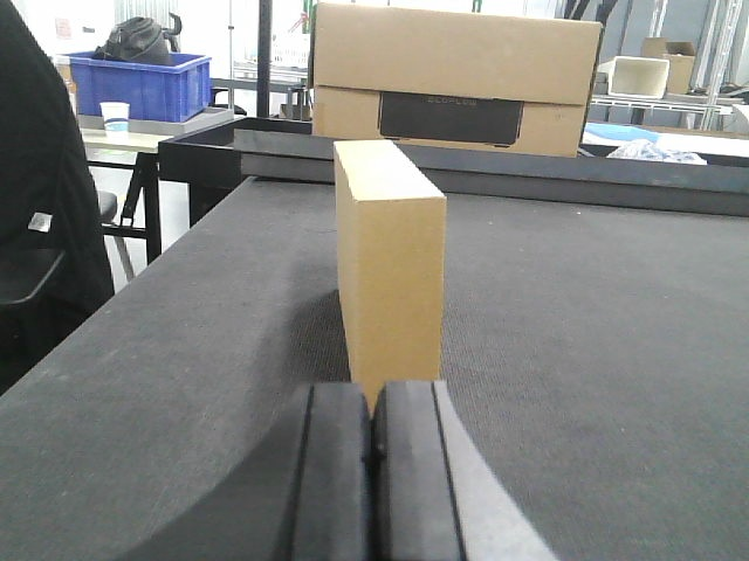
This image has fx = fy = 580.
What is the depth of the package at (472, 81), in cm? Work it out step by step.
Real size ~ 46.5 cm
Endpoints: (312, 69), (590, 90)
Size in pixels = sqrt((590 - 312)**2 + (90 - 69)**2) = 279 px
Distance from the camera = focal length * real size / size in pixels = 580 * 46.5 / 279 = 96.7 cm
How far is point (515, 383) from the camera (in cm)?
44.0
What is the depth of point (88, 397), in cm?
38.6
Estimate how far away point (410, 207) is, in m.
0.328
